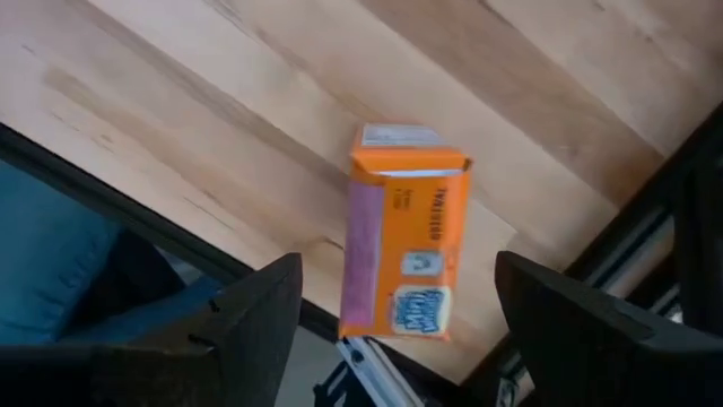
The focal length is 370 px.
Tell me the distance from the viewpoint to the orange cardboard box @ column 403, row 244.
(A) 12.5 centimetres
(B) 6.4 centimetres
A

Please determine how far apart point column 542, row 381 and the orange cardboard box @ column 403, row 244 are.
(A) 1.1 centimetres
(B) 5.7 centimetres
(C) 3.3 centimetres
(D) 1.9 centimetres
B

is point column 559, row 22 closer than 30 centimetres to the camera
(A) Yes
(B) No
A

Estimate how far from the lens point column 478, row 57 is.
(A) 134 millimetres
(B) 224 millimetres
B

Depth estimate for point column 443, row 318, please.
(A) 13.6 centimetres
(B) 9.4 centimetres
A

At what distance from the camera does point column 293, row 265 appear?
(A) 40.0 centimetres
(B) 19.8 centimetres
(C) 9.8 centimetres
C

